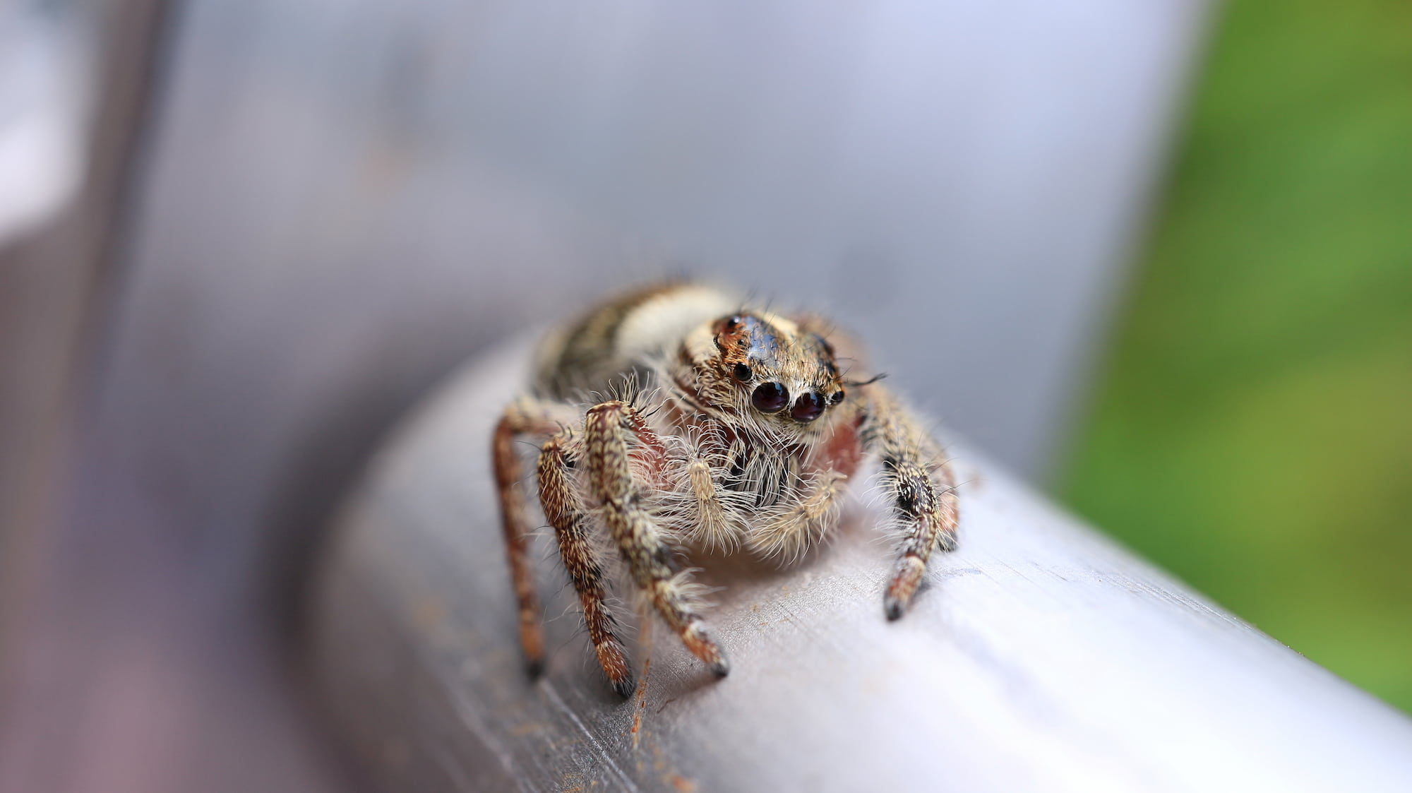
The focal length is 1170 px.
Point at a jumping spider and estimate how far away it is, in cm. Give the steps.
Pixel: (704, 457)
Endpoints: (497, 470), (933, 440)
Apparent size = √((933 - 497)² + (470 - 440)²) = 437 px
True size ≈ 1.3 cm
Depth = focal length · true size / apparent size = 1170 · 1.3 / 437 = 3.5 cm
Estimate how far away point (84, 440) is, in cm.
4.3
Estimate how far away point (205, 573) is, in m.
0.05
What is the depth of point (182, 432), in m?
0.05
